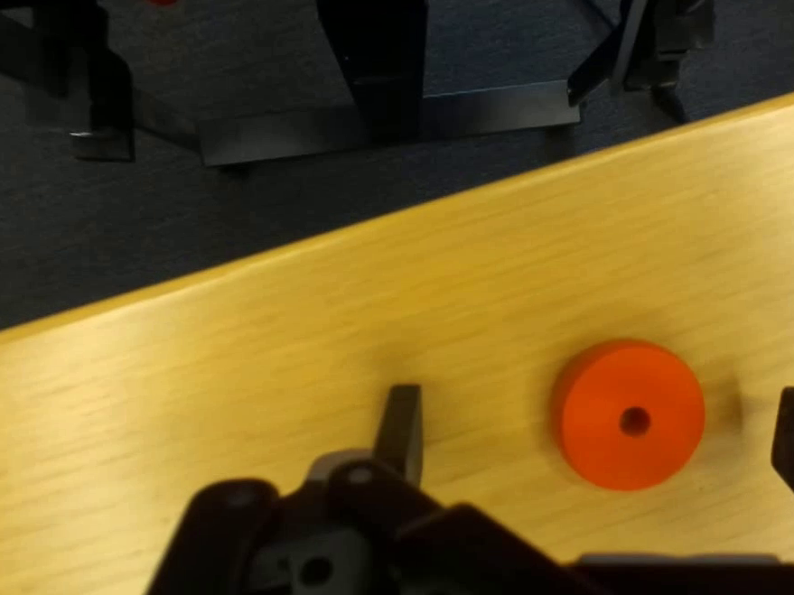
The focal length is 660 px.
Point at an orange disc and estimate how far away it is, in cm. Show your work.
Location: (628, 392)
Edges: (613, 341), (645, 486)
Size in the image = √((645 - 613)² + (486 - 341)²) = 148 px
True size ≈ 3.7 cm
Depth = focal length × true size / size in the image = 660 × 3.7 / 148 = 16.5 cm
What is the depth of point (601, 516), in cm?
17.1
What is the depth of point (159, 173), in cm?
110.8
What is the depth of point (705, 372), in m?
0.169
